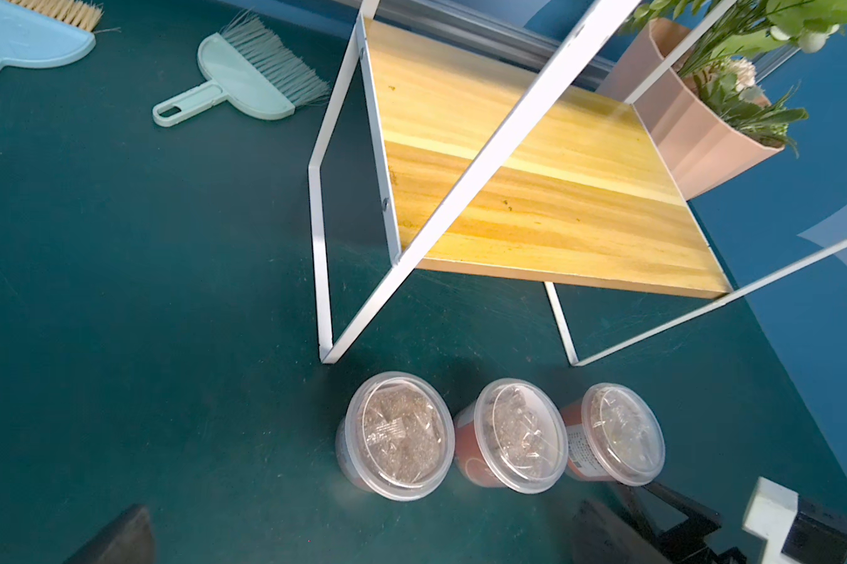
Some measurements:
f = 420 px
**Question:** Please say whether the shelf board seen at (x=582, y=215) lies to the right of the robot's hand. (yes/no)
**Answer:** yes

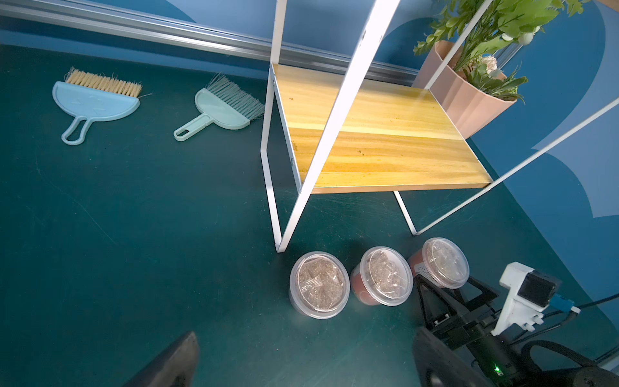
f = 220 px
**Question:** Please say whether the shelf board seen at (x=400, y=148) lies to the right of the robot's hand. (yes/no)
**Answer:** yes

